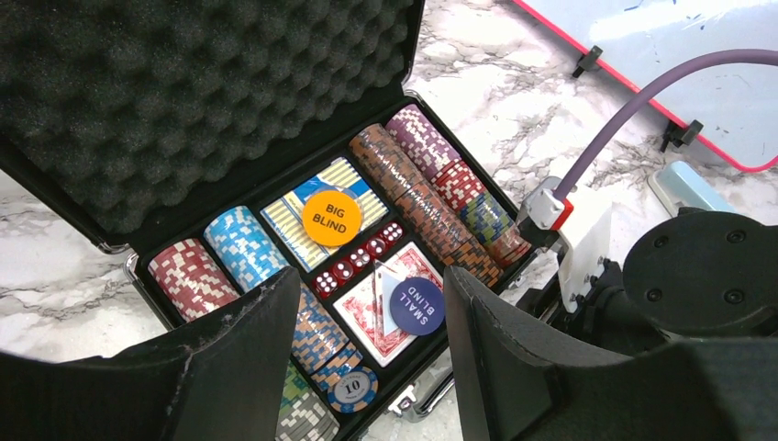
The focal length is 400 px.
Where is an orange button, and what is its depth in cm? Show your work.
Position in the image: (330, 210)
Opposite edges: (302, 218), (361, 218)
Apparent span = 361 - 302 = 59 px
True span ~ 4.9 cm
Depth = focal length * true span / apparent span = 400 * 4.9 / 59 = 33.2 cm
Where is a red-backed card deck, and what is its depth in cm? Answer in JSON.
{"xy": [361, 305], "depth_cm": 32.6}
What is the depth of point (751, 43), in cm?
44.7
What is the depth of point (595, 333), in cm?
25.7
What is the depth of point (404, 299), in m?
0.326
